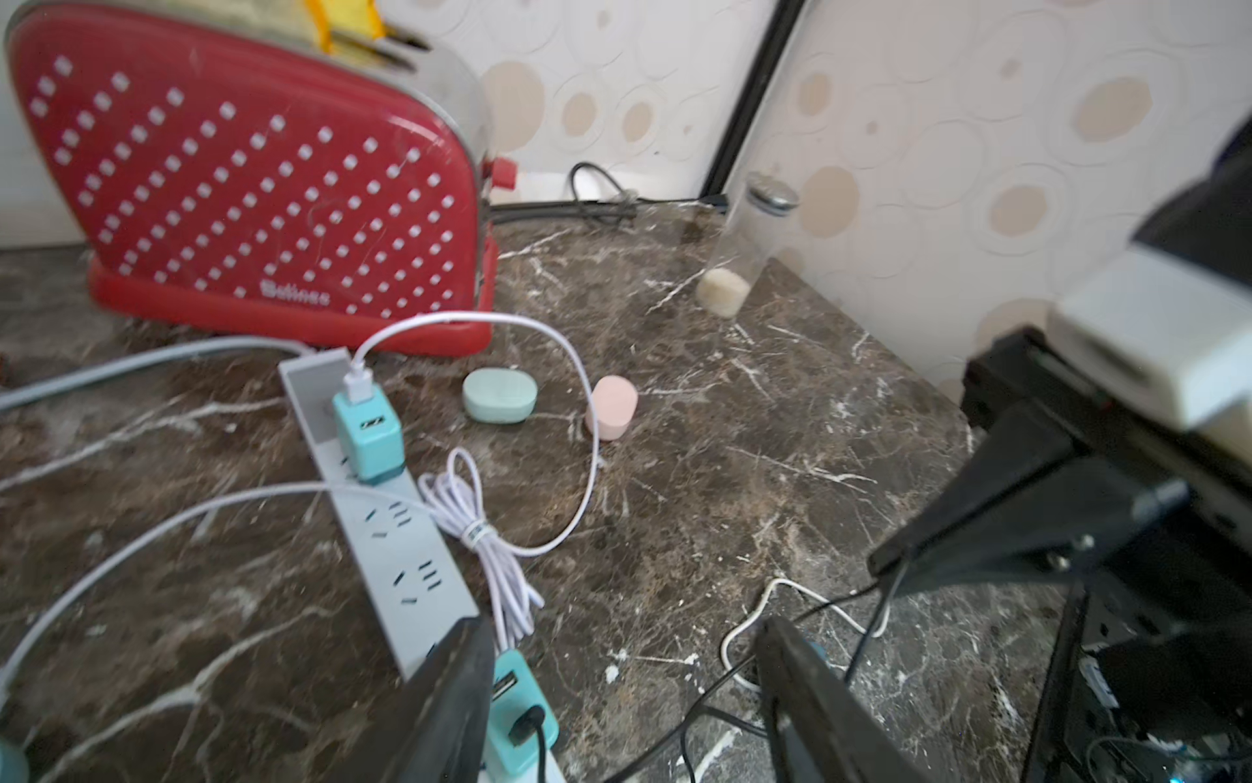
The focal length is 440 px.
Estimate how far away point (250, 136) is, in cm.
25.5
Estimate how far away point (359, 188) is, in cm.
28.3
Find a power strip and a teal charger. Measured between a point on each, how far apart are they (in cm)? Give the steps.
Power strip: at (419, 594), depth ≈ 24.2 cm
Teal charger: at (367, 422), depth ≈ 25.0 cm
Gap in the image plane ≈ 9.4 cm
Depth gap = 25.0 - 24.2 = 0.8 cm
Total distance = sqrt(gap in the image plane^2 + depth gap^2) = sqrt(9.4^2 + 0.8^2) = 9.4 cm
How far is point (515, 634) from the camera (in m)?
0.25
